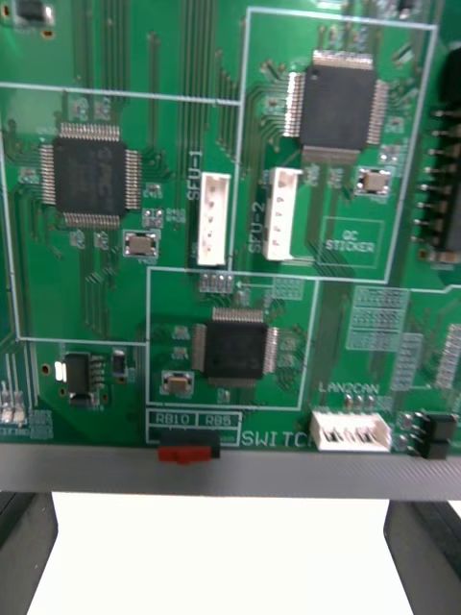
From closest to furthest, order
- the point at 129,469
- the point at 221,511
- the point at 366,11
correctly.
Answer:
the point at 366,11 < the point at 129,469 < the point at 221,511

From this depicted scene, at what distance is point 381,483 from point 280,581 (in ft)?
0.776

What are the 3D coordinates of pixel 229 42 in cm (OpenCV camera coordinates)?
(0.1, -3.4, 4.8)

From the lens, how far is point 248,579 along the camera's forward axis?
0.831ft

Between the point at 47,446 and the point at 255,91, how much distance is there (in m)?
0.066

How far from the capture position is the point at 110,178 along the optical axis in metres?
0.052

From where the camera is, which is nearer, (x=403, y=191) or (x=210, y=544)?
(x=403, y=191)

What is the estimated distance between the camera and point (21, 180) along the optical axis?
0.052 meters

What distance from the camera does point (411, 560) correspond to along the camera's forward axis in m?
0.088

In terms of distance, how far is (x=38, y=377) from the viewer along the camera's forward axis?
62 mm

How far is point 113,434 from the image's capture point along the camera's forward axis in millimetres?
66

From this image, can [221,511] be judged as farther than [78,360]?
Yes

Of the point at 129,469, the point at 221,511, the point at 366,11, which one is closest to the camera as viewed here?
the point at 366,11

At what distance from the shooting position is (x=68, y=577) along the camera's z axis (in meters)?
0.248

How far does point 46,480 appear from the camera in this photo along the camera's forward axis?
68 millimetres

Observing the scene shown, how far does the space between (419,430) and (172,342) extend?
0.047m

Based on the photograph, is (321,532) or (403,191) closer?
(403,191)

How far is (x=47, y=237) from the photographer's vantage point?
0.179 ft

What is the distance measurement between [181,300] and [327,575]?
0.906ft

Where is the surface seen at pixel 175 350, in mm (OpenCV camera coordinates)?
(-8, 7, 61)

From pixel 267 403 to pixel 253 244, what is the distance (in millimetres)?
27

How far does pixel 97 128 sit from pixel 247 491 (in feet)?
0.216

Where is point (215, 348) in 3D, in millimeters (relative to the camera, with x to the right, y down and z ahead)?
(-2, 6, 60)
